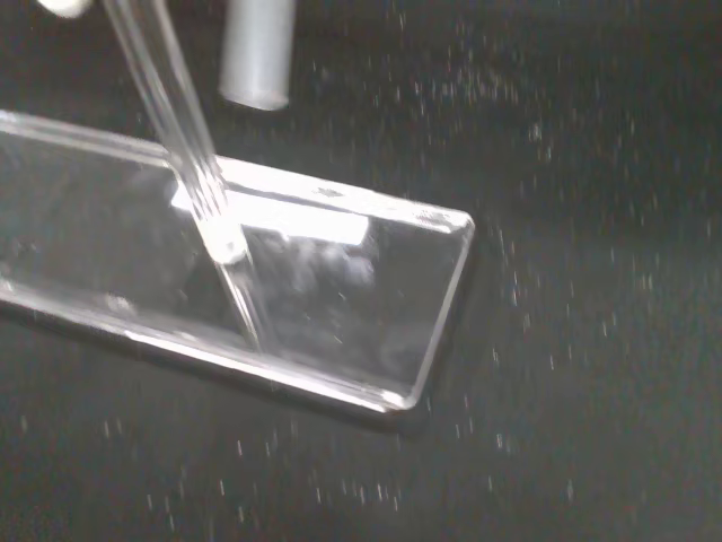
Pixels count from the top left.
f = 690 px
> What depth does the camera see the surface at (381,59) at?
~381 millimetres
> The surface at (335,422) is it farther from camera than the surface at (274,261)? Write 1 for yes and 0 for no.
0
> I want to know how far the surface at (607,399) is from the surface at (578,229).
~81 millimetres
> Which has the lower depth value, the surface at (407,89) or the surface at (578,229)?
the surface at (578,229)
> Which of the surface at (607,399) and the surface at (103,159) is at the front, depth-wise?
the surface at (607,399)
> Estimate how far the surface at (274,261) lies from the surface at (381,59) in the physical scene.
~146 millimetres
